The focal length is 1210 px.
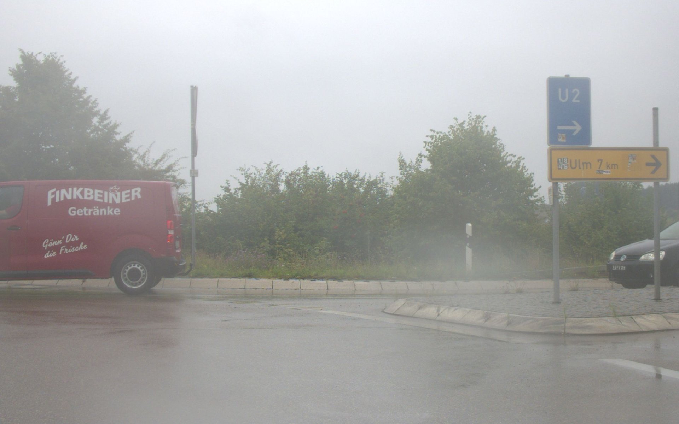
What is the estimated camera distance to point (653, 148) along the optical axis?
53.1 ft

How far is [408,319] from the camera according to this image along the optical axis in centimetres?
1587

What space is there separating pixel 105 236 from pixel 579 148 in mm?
8178

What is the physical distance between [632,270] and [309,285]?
19.5ft

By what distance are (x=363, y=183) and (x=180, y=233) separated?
21.3m

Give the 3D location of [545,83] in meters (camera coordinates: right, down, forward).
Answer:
(2.73, -1.61, 15.86)

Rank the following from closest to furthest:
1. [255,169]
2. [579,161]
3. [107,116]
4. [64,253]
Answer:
[579,161]
[64,253]
[107,116]
[255,169]

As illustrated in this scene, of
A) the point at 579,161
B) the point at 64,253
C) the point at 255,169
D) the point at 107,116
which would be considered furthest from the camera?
the point at 255,169

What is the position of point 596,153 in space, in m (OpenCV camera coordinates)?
(3.38, -0.70, 15.83)

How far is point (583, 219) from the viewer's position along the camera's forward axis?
33.9 m

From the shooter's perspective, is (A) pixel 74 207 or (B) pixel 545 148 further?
(A) pixel 74 207

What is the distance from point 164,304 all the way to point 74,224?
120 inches

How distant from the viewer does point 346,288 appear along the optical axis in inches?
888

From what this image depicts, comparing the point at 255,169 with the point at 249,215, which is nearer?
the point at 249,215

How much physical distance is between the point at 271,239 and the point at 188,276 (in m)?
10.8

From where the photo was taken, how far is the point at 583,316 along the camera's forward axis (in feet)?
46.7

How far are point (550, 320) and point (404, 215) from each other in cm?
1594

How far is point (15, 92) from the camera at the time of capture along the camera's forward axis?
30.4m

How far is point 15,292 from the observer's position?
1975cm

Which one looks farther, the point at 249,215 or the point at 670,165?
the point at 249,215

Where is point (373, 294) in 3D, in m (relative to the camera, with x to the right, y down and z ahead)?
(0.69, 1.61, 22.79)

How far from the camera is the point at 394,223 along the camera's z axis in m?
38.5

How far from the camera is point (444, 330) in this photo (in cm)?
1567
